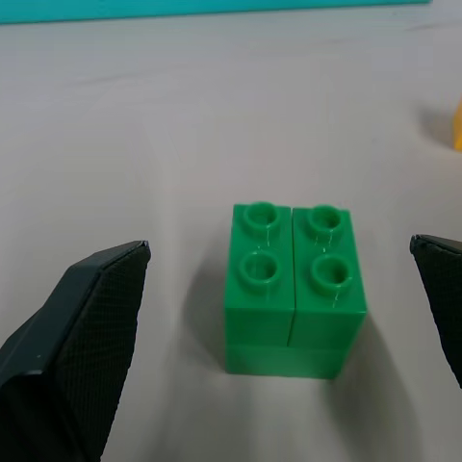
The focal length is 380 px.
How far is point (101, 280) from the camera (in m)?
0.071
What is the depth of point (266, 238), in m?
0.099
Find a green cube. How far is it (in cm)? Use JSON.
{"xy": [260, 293], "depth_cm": 8.9}
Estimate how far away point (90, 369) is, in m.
0.064
